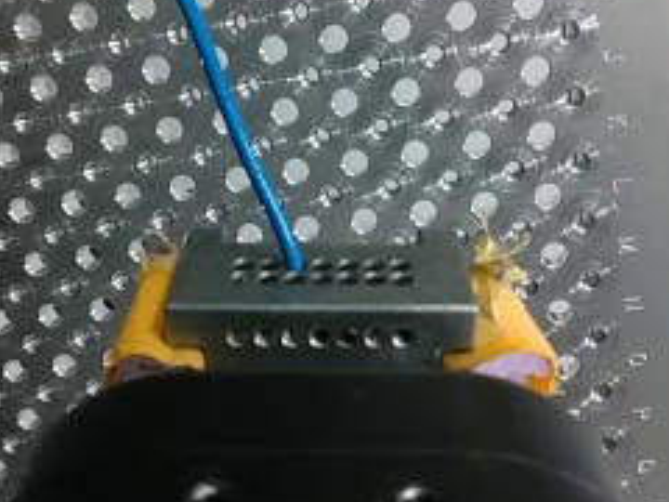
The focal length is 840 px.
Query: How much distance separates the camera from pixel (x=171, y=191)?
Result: about 31.1 centimeters
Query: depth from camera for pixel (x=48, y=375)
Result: about 33.0 centimeters
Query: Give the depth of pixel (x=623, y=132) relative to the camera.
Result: about 29.1 centimeters
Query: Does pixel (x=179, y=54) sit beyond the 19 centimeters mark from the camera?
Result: yep
